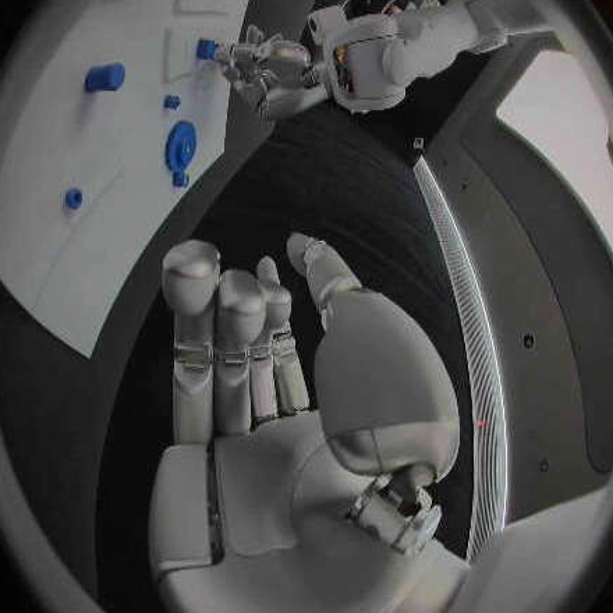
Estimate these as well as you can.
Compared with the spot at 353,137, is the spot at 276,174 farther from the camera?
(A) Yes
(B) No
B
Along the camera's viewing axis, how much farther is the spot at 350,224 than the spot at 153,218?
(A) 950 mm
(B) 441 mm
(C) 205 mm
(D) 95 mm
A
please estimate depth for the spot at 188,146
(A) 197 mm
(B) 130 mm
A
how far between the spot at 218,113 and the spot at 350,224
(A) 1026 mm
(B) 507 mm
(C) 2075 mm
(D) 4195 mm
A
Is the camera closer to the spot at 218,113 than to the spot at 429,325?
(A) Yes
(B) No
A
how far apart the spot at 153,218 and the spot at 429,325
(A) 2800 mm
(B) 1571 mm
B
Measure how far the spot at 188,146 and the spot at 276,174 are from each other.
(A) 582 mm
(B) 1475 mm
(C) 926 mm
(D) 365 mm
C
